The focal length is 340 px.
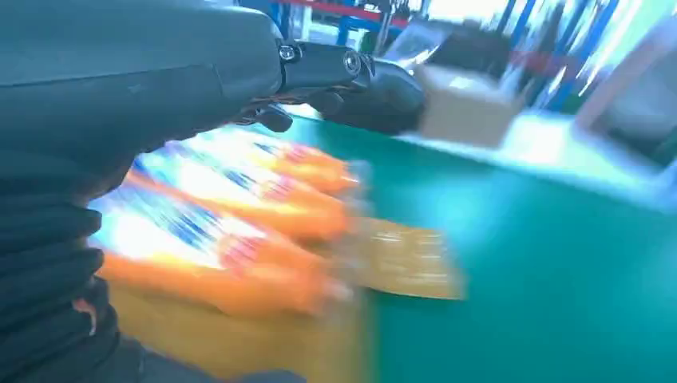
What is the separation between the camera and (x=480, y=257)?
44.3 cm

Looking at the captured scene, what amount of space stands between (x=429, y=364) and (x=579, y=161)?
0.720 meters

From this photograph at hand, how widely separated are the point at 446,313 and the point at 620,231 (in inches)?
16.36

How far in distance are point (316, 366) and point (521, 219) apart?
1.371 feet

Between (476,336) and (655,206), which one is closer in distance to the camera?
(476,336)

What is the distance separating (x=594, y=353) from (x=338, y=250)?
281 millimetres

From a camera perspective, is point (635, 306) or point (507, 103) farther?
point (507, 103)

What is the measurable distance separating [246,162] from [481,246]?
0.326 m

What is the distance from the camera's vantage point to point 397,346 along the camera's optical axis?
1.019ft

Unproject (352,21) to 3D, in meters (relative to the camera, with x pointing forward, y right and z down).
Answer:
(2.087, 0.054, -1.051)

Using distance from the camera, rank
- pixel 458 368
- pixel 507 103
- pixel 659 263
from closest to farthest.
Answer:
pixel 458 368
pixel 659 263
pixel 507 103

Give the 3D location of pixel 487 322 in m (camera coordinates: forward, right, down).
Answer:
(0.352, 0.149, 0.134)

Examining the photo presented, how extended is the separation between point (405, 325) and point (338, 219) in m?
0.125

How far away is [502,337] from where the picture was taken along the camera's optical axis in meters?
0.339

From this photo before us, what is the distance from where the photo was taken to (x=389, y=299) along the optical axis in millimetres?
357

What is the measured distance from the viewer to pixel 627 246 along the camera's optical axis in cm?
52.8

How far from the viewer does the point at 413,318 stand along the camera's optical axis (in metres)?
0.341

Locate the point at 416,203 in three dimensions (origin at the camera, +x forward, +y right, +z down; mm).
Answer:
(522, 111, 16)

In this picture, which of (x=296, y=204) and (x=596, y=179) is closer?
(x=296, y=204)

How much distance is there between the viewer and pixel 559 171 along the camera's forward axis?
72.4cm

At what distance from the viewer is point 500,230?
502mm

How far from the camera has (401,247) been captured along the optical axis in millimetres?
419

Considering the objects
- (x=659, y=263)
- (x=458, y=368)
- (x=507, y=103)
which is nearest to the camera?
(x=458, y=368)
